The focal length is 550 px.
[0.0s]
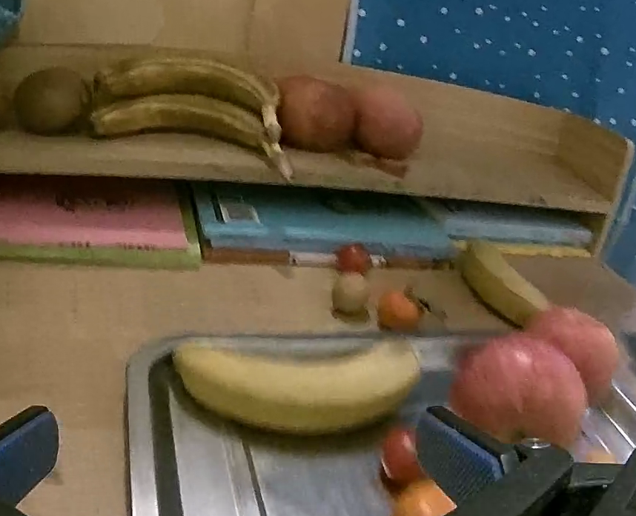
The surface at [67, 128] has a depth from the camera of 37.7 cm.
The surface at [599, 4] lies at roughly 55.4 cm from the camera.
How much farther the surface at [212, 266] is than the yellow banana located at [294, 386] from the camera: 14.1 cm.
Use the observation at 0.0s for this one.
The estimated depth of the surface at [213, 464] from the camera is 22.6 cm.
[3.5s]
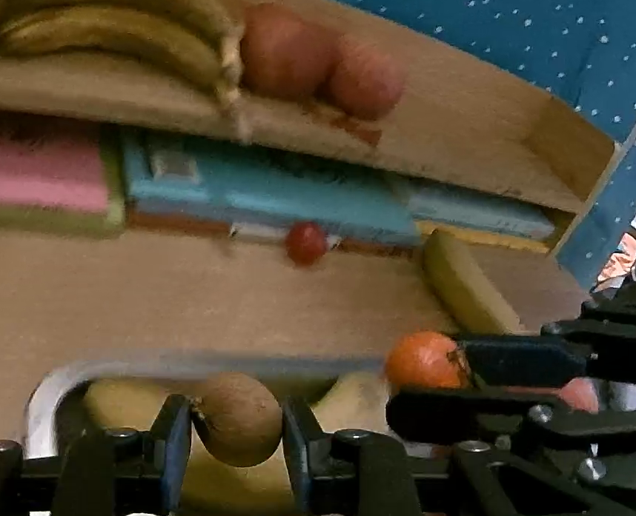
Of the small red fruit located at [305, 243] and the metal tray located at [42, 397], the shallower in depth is the metal tray.
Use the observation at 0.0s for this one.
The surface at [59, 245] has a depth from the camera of 34.4 cm.
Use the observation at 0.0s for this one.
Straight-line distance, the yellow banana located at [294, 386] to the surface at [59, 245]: 20.1 cm.
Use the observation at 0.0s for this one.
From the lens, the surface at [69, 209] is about 38.6 cm away.
